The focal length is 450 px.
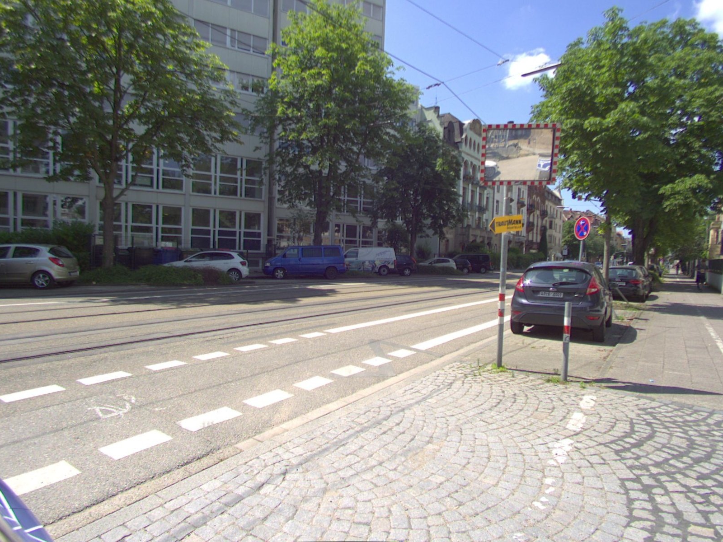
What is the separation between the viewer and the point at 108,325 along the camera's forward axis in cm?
839

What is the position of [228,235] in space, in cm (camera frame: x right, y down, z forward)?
(-940, -248, 3178)

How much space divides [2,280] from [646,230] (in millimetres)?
34630

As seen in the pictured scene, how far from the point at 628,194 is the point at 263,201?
23.9 m

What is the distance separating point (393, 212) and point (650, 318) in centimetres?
2478

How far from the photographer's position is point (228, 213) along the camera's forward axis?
31678 mm

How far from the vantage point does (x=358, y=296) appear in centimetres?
1694

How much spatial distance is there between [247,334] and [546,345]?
17.7 ft

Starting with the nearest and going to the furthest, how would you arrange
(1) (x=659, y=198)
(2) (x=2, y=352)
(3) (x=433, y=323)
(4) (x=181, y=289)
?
(2) (x=2, y=352)
(3) (x=433, y=323)
(4) (x=181, y=289)
(1) (x=659, y=198)

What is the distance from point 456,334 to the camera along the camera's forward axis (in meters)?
9.32

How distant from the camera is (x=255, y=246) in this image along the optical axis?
107ft

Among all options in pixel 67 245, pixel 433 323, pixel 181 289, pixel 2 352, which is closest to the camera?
pixel 2 352

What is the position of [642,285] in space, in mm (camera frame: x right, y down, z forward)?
(11155, 562, 18111)

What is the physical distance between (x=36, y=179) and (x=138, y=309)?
63.9ft

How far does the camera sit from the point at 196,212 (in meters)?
30.6

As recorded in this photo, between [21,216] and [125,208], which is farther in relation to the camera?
[125,208]

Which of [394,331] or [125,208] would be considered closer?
[394,331]

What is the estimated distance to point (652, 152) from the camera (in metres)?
13.8

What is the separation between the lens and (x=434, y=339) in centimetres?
848

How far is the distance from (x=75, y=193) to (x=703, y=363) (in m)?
29.1

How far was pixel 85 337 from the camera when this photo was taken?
7.25 meters

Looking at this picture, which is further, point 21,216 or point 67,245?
point 21,216

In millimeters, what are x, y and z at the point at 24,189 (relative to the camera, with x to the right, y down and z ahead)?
(-18524, -4352, 24416)
